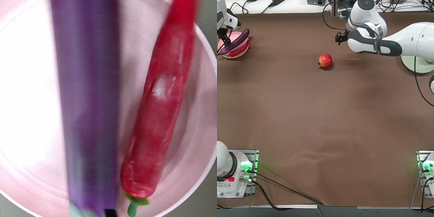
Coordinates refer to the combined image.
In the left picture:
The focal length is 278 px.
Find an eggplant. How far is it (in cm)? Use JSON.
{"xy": [86, 85], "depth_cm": 15.7}
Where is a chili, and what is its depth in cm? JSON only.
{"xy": [161, 103], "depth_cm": 17.4}
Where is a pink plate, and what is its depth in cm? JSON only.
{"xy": [16, 85], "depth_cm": 22.0}
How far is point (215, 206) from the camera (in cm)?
21.7
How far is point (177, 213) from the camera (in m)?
0.23
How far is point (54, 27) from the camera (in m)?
0.16
